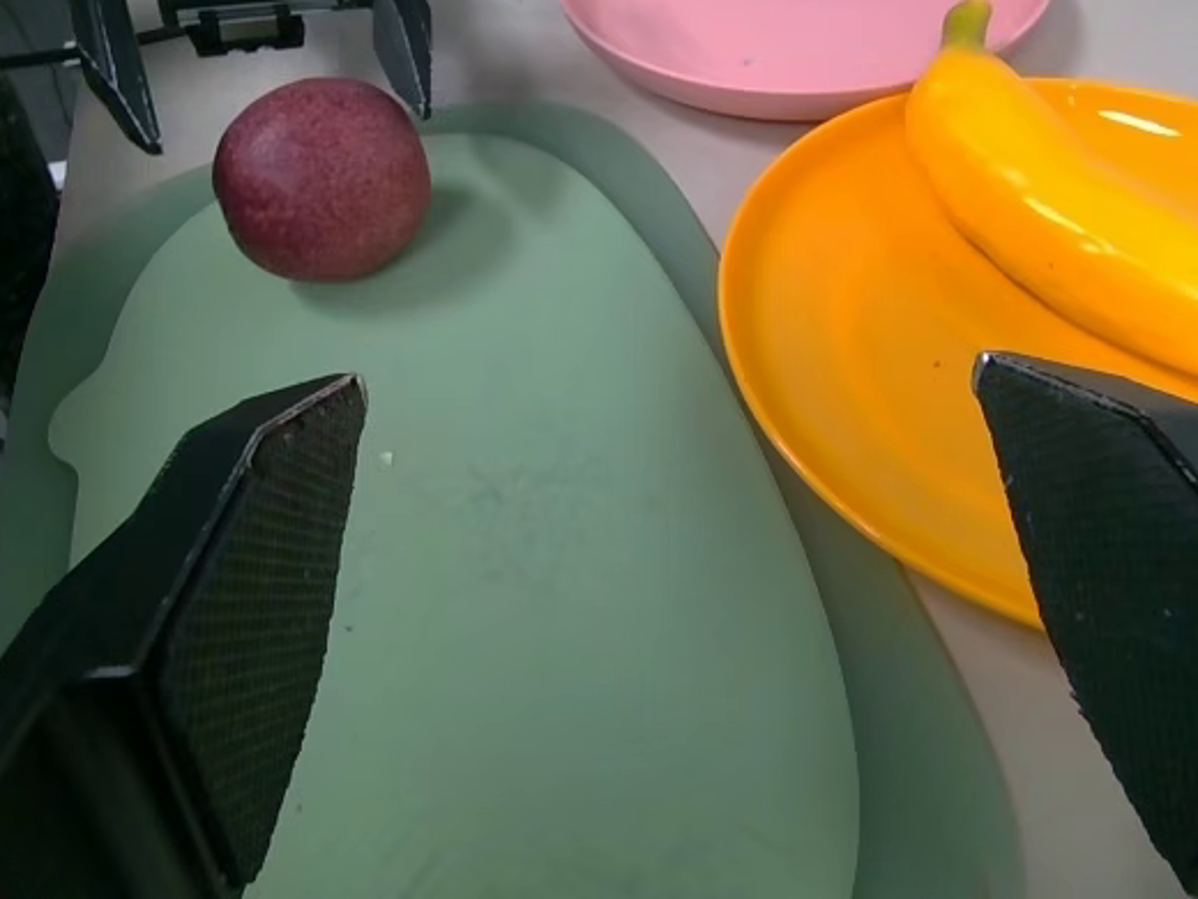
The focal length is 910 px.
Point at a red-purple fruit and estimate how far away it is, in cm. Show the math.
Pixel: (323, 185)
Opposite edges: (224, 213), (423, 147)
Apparent size = sqrt((423 - 224)^2 + (213 - 147)^2) = 210 px
Actual size: about 6.0 cm
Distance from the camera = focal length * actual size / apparent size = 910 * 6.0 / 210 = 26.0 cm
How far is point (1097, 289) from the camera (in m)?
0.238
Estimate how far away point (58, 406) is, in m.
0.266
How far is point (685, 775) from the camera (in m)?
0.187
